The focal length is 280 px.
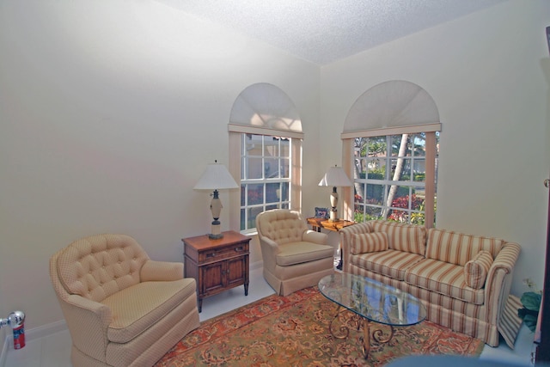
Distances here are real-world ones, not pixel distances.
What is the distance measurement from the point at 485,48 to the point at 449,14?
57 centimetres

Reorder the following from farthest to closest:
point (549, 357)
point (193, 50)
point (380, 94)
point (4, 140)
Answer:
point (380, 94) > point (193, 50) > point (4, 140) > point (549, 357)

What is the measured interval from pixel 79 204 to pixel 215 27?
8.61 feet

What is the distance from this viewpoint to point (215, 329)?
2.64m

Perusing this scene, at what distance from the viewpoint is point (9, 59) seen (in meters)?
2.32

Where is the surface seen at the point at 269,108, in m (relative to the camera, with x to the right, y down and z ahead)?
(-0.09, -1.15, 4.22)

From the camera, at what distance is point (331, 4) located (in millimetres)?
2982

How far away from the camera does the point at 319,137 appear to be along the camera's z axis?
4.99 metres

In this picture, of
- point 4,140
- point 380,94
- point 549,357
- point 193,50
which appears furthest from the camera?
point 380,94

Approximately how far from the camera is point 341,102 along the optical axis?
182 inches

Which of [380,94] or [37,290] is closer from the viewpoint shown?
[37,290]

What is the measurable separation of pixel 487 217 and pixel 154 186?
385 centimetres

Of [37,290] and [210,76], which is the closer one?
[37,290]

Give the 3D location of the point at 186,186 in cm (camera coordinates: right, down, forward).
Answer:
(-109, 4, 340)

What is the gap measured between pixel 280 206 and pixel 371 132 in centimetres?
185

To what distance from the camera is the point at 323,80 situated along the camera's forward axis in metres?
4.91

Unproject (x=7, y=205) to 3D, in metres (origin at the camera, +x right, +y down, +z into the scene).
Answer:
(-2.28, 0.19, 2.34)

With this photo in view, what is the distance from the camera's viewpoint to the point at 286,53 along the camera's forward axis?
434 centimetres

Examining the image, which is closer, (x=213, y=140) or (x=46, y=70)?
(x=46, y=70)

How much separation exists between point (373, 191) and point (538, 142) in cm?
198

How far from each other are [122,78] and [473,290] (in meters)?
4.03

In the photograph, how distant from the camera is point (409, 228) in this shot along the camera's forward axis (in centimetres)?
359

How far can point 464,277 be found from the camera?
8.98ft
